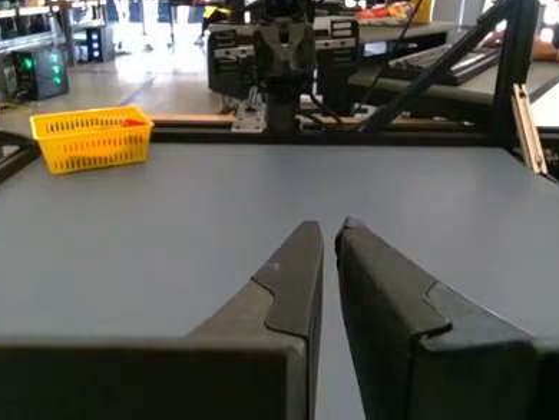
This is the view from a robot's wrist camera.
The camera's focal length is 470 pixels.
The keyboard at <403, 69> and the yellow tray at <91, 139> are 0.590 m apart.
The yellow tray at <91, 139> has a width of 0.139 m.
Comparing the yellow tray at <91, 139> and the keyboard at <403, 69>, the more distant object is the keyboard.
